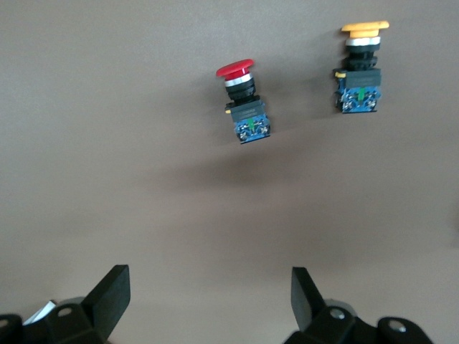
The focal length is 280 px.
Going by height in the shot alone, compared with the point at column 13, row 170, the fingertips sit lower.
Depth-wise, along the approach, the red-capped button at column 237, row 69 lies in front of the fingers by 110 mm.
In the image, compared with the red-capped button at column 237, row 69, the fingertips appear lower.
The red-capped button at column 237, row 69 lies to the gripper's right.
